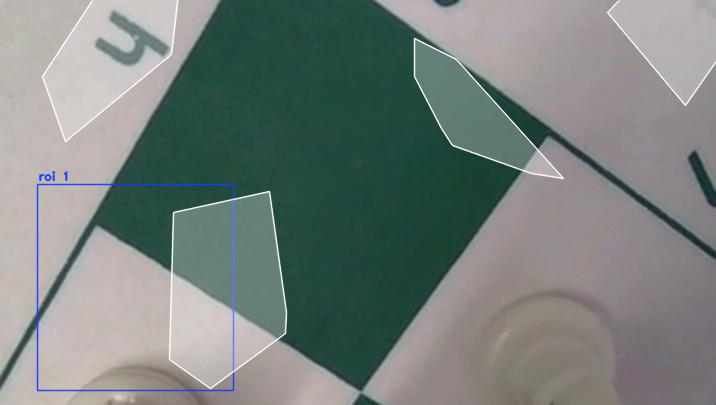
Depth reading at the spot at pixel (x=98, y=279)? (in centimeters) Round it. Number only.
9
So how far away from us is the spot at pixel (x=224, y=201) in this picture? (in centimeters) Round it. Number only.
9
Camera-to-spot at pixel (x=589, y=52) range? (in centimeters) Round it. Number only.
9
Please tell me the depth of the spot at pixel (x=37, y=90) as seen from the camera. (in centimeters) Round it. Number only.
9
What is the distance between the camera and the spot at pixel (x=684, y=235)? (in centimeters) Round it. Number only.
9
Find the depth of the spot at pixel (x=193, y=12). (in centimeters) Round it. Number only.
9
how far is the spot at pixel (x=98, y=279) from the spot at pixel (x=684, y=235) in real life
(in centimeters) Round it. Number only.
7
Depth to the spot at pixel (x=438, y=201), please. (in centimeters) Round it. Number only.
9
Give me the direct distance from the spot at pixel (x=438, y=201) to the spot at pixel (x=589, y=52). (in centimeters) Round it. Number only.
2
